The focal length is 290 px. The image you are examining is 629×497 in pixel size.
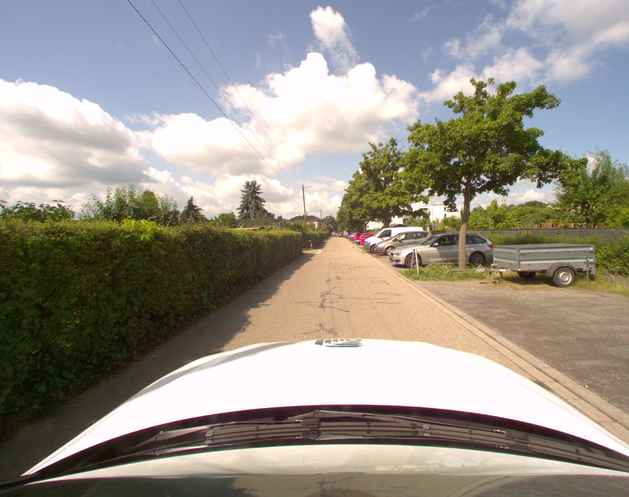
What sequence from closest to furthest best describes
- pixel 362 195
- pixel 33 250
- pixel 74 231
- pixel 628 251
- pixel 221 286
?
pixel 33 250, pixel 74 231, pixel 221 286, pixel 628 251, pixel 362 195

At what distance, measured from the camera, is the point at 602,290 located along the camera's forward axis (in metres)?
6.48

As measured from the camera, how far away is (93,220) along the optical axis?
12.9 feet

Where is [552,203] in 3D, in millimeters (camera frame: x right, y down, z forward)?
(13263, -2426, 14884)

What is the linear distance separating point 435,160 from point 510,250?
3.77m

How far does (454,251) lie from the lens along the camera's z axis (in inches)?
468

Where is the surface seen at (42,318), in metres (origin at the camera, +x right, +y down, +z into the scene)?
(-2.34, 0.59, 2.70)

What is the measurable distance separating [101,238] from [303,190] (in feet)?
107

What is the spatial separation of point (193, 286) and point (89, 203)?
28.3ft

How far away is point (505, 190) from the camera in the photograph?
32.1ft

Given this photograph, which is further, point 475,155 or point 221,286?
point 475,155

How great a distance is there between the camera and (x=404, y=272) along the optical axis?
10324 mm

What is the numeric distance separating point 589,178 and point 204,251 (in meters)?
18.4

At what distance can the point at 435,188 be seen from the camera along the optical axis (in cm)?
1196

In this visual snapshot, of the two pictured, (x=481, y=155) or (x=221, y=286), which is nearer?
(x=221, y=286)

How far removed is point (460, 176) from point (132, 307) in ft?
35.0

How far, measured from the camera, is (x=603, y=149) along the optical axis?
1350cm

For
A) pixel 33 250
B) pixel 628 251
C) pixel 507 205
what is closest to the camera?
pixel 33 250

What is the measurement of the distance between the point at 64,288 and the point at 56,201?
393cm

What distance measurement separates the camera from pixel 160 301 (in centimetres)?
439

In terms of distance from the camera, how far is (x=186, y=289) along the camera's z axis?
5214 millimetres

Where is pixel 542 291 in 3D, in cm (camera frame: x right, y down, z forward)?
(556, 104, 664)

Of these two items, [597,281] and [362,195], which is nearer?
[597,281]
